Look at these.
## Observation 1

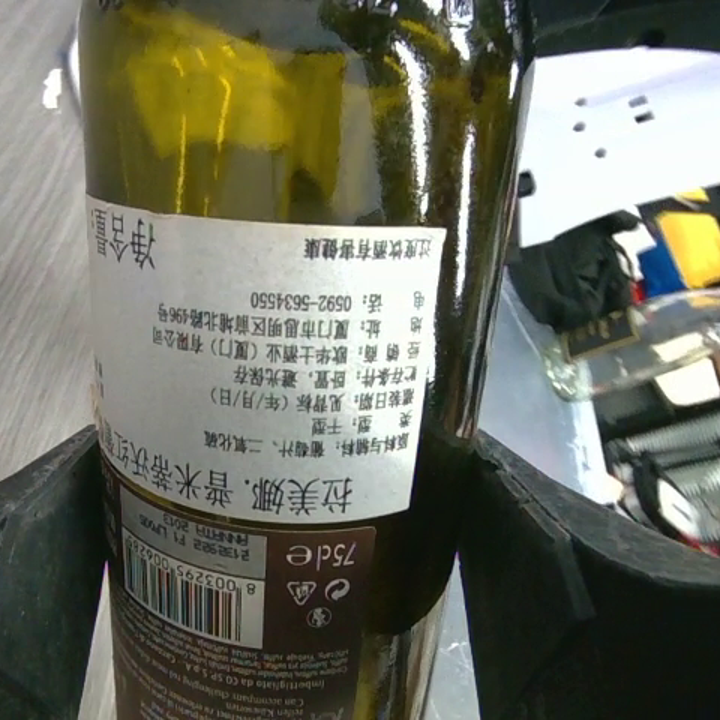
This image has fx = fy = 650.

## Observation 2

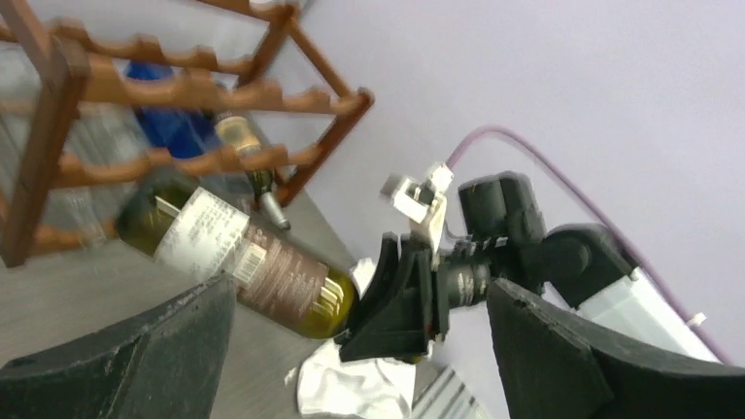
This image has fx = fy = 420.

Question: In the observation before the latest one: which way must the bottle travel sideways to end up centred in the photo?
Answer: Left

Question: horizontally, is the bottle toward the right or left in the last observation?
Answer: Left

